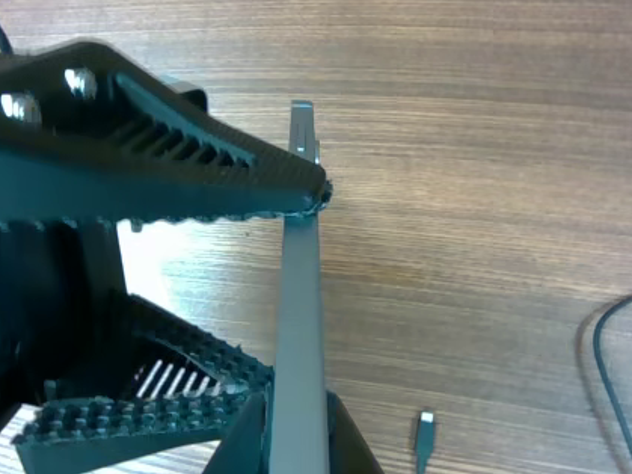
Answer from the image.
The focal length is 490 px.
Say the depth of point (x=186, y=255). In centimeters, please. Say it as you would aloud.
forty centimetres
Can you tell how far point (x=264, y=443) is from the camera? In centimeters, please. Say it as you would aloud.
seven centimetres
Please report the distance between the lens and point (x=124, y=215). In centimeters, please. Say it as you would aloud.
ten centimetres
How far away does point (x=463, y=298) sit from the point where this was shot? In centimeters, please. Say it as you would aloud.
thirty-eight centimetres
